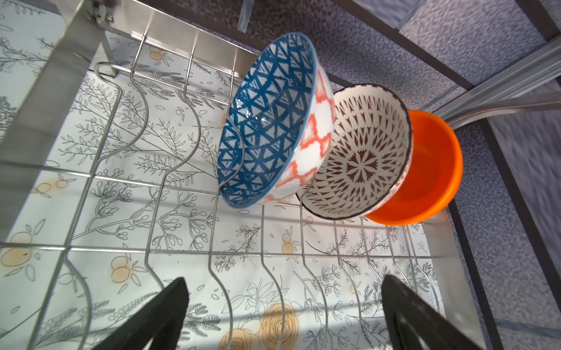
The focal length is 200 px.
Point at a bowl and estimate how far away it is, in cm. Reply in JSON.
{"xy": [281, 108], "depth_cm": 18.6}
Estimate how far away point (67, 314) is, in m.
0.128
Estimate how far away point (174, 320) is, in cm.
8.7
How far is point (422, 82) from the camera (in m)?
0.335
